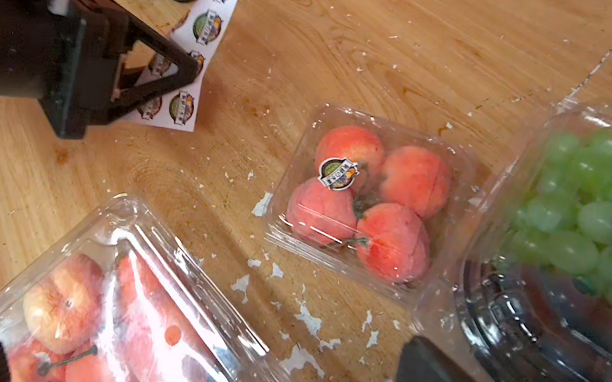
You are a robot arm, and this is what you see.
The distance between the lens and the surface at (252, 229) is 29.1 cm.
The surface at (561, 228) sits 23.4 cm from the camera.
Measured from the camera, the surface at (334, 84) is 34.9 cm away.
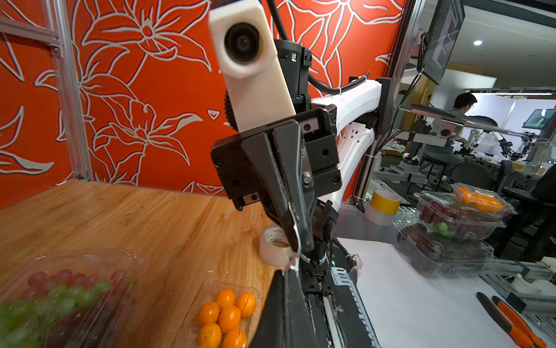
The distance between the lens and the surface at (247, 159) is 14.1 cm.
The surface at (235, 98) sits 14.8 cm from the camera.
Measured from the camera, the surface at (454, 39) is 64.0 cm away.
